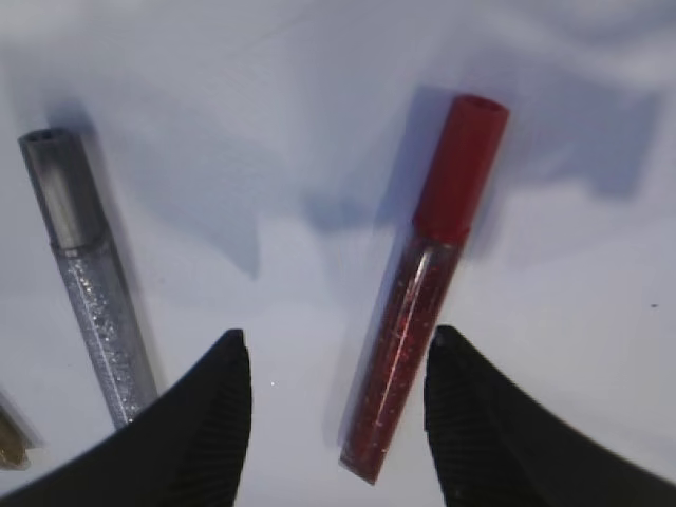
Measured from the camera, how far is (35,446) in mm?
213

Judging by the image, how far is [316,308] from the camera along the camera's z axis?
15.5 cm

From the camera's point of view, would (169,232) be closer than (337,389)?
Yes

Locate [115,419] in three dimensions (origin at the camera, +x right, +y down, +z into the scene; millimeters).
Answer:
(-76, 63, 177)

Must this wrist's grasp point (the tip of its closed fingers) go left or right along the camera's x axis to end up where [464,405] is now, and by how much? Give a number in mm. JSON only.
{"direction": "right", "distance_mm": 23}

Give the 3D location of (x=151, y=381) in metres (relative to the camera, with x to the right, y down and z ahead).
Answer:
(-0.065, 0.051, 0.180)

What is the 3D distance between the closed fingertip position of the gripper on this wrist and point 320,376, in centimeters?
5.3

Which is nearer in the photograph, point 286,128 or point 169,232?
point 286,128

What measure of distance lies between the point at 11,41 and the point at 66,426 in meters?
0.15

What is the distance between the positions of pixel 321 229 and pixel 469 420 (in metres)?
0.07

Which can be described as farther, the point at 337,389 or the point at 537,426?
the point at 337,389

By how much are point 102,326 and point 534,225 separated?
0.419 feet

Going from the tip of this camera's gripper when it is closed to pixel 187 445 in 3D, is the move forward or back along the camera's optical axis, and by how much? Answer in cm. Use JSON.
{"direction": "back", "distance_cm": 4.8}

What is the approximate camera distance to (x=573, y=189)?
12.4cm

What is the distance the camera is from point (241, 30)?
11.8 cm

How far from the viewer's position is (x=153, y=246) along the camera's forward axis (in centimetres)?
15.3

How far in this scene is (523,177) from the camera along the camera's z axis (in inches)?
4.91

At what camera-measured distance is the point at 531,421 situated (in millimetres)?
79

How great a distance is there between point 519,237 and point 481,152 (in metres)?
0.03

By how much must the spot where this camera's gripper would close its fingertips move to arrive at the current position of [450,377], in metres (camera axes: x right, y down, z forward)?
(0.022, 0.002, -0.023)

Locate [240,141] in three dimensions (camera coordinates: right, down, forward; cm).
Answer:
(-2.5, -2.3, 13.2)

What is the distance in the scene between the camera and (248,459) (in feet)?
0.65

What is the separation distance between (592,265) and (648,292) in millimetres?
17

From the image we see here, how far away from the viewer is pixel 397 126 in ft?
0.40

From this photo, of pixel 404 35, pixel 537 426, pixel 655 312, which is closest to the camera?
pixel 537 426

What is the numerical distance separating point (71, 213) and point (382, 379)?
9.7 cm

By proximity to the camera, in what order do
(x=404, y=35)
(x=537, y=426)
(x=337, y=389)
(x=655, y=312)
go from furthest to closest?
(x=337, y=389)
(x=655, y=312)
(x=404, y=35)
(x=537, y=426)
